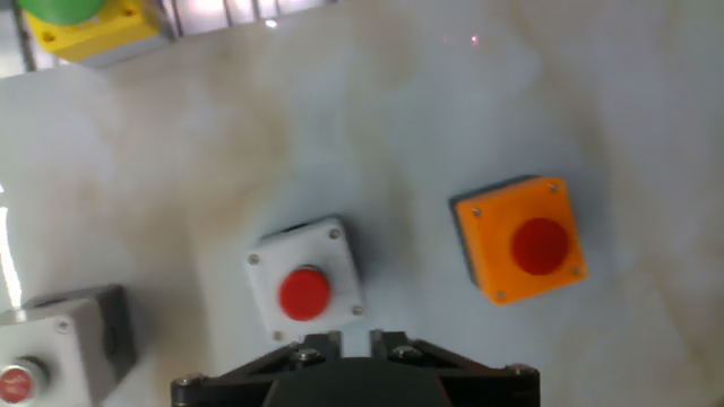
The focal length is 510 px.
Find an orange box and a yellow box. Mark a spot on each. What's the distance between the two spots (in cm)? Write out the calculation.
Orange box: pixel (520, 240), depth ≈ 34.9 cm
Yellow box: pixel (100, 36), depth ≈ 34.1 cm
Gap across the image ≈ 31.3 cm
Depth gap = 34.9 - 34.1 = 0.8 cm
Total distance = sqrt(gap across the image^2 + depth gap^2) = sqrt(31.3^2 + 0.8^2) = 31.3 cm
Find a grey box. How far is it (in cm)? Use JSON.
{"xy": [306, 284], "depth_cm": 33.0}
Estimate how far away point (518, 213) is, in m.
0.367
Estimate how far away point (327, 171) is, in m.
0.421
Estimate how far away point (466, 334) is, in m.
0.441
